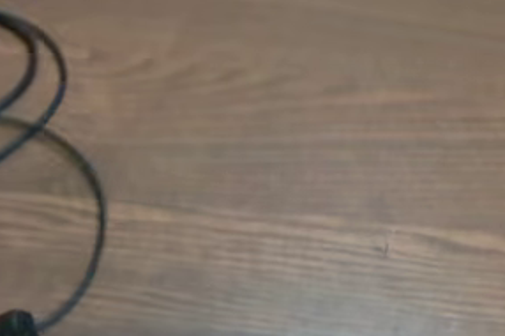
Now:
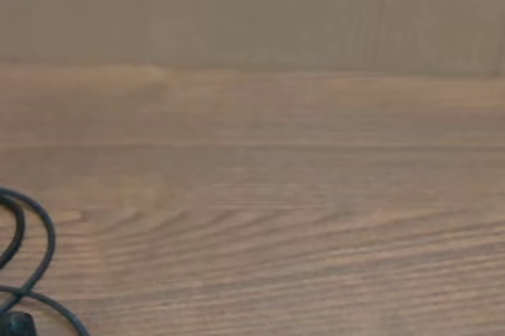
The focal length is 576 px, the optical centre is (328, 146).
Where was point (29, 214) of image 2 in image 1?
[41, 47]
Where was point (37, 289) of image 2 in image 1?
[51, 125]
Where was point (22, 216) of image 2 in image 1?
[34, 48]
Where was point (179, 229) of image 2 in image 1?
[187, 82]
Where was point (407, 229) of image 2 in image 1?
[406, 112]
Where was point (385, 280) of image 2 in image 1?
[378, 161]
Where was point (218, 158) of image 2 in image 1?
[231, 10]
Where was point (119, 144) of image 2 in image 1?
out of view
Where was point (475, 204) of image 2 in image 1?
[478, 96]
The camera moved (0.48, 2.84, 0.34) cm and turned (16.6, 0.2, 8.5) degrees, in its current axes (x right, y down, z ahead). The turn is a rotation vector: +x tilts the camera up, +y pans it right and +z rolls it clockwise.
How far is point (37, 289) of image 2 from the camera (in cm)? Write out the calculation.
Match in image 1: (51, 125)
Lens distortion: small
With the camera's turn undone = (51, 125) rotated by (-16.6, -0.2, -8.5) degrees = (49, 339)
Disparity in y = 339 - 289 = 50 px
Pixels from centre = 339 - 146 = 193 px
Depth = (focal length · move down - pixels from centre · move ahead) / disparity = (576 · 2.84 - 193 · 0.34) / 50 = (1635.84 - 65.62) / 50 = 1570.22 / 50 = 31.4 cm
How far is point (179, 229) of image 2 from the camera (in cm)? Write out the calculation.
Match in image 1: (187, 82)
Lens distortion: small
With the camera's turn undone = (187, 82) rotated by (-16.6, -0.2, -8.5) degrees = (187, 272)
Disparity in y = 272 - 229 = 43 px
Pixels from centre = 272 - 146 = 126 px
Depth = (focal length · move down - pixels from centre · move ahead) / disparity = (576 · 2.84 - 126 · 0.34) / 43 = (1635.84 - 42.84) / 43 = 1593 / 43 = 37.0 cm
